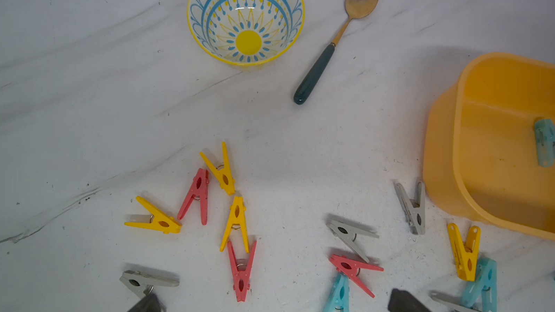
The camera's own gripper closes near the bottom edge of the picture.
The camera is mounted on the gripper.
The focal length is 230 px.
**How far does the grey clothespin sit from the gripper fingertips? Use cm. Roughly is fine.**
22 cm.

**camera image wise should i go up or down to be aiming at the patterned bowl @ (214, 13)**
Up.

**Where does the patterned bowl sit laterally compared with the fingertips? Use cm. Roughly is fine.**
6 cm left.

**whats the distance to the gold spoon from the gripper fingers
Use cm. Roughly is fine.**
28 cm.

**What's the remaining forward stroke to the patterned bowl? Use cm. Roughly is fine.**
25 cm.

